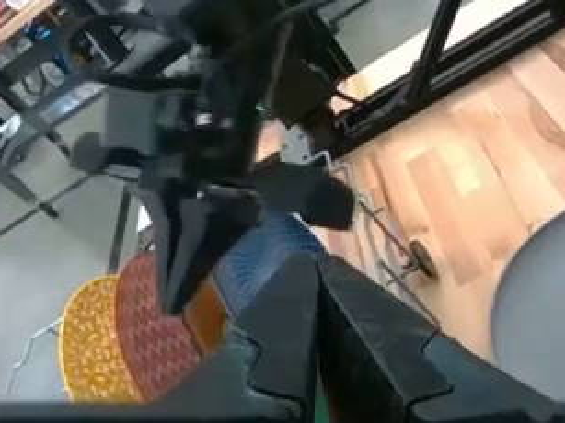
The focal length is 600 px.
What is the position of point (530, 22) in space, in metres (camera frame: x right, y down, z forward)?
(0.336, -0.256, 0.803)

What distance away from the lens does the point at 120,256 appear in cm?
275.3

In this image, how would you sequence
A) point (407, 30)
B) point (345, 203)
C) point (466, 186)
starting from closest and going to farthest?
point (345, 203), point (466, 186), point (407, 30)

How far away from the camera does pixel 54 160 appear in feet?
13.003

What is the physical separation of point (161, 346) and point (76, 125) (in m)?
3.669

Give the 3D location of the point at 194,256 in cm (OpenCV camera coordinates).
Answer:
(-5.3, 2.7, 35.7)

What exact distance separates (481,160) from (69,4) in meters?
0.912

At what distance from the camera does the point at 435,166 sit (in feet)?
2.506

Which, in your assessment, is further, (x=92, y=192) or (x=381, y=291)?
(x=92, y=192)

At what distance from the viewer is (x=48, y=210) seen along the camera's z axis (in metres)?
3.403

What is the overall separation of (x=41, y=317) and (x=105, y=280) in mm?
2471

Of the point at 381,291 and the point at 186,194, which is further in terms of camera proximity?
the point at 186,194

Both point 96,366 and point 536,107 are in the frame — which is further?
point 536,107

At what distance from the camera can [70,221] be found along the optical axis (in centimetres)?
325.9

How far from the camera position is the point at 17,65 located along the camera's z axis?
3.352m

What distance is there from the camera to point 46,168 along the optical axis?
397.9 centimetres

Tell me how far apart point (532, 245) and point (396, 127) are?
31.2cm

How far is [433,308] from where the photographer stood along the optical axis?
639 millimetres

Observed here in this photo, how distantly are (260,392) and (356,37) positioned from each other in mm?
2905

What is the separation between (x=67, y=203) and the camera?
342.3 centimetres

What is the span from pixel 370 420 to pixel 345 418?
0.46 inches

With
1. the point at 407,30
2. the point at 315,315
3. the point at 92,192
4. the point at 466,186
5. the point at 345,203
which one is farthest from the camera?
the point at 92,192

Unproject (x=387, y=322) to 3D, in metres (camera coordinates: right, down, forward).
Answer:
(0.013, 0.014, 0.078)
